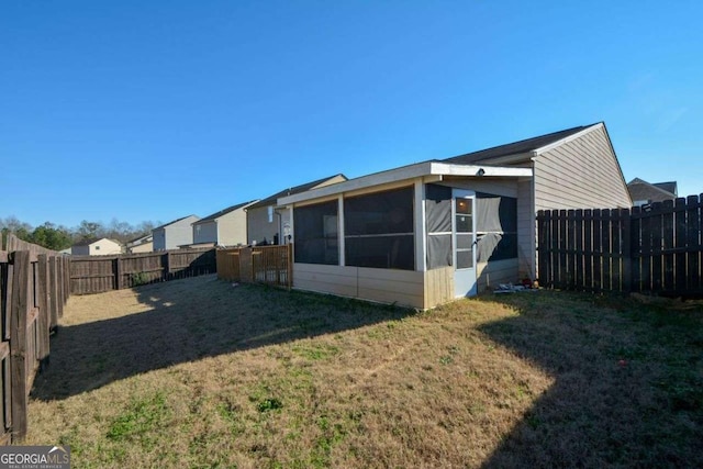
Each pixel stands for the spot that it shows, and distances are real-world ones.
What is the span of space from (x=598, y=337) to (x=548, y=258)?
12.4 feet

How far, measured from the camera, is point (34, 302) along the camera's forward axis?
4.70m

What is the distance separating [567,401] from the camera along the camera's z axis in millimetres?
2863

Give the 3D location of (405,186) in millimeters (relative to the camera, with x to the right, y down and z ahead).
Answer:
(1095, -973, 6184)

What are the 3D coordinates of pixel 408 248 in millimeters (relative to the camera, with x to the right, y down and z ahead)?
(1137, 287, 6172)

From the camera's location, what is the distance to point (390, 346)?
4469mm

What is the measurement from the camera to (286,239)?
431 inches

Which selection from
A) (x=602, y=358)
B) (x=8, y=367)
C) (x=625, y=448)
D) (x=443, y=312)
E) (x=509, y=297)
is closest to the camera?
(x=625, y=448)

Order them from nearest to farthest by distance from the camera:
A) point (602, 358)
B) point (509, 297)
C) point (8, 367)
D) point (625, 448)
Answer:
point (625, 448) → point (8, 367) → point (602, 358) → point (509, 297)

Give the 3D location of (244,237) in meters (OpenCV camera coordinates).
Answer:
(-11.10, 0.34, 31.81)

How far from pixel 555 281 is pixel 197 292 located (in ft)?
35.8

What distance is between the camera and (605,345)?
4.09m

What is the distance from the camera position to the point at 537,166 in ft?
25.8

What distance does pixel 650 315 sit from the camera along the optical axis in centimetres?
521

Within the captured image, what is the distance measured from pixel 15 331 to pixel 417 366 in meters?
4.08

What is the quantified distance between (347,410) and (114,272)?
1494cm

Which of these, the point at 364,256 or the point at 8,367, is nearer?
the point at 8,367

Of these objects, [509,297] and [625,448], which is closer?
[625,448]

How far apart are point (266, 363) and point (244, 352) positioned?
0.67m

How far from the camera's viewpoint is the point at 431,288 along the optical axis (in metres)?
5.99

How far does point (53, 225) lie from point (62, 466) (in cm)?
5437

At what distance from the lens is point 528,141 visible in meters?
10.8
